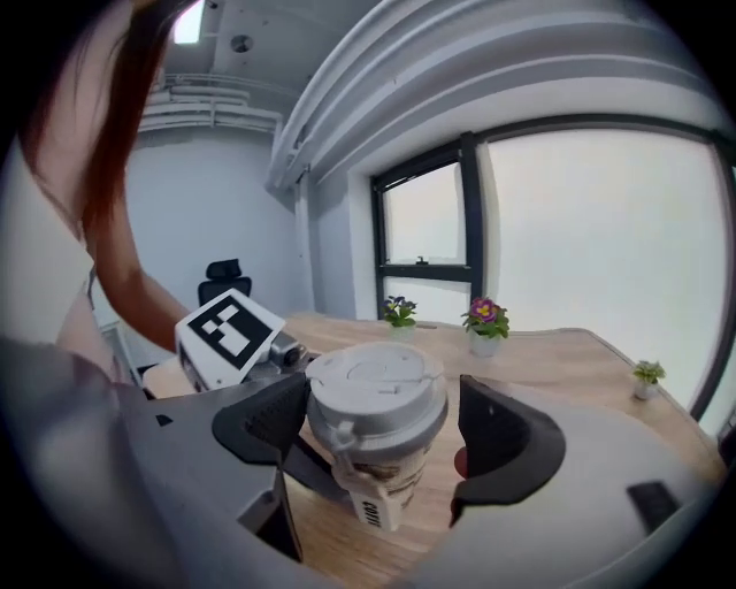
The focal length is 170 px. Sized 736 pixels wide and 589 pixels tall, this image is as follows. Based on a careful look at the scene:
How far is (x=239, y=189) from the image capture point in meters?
1.568

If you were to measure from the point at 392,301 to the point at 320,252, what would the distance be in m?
1.744

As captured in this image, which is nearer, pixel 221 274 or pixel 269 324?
pixel 269 324

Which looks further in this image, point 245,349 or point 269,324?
point 269,324

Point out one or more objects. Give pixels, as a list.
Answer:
- lid (374, 391)

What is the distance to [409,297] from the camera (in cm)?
150.3

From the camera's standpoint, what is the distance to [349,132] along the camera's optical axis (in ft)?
3.578

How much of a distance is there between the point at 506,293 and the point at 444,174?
0.913 meters

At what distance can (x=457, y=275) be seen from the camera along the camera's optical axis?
1.109 meters

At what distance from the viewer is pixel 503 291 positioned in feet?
3.138

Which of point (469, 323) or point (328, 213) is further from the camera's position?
point (328, 213)

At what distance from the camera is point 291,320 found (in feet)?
2.617

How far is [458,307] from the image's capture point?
46.32 inches

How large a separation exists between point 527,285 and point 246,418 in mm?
1234

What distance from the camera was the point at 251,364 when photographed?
4.08 inches

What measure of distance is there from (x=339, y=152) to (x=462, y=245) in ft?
4.528

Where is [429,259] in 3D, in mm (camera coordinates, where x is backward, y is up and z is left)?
(-1313, 265, -429)

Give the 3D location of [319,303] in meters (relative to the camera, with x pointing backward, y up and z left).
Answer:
(-2.085, -0.124, 0.691)
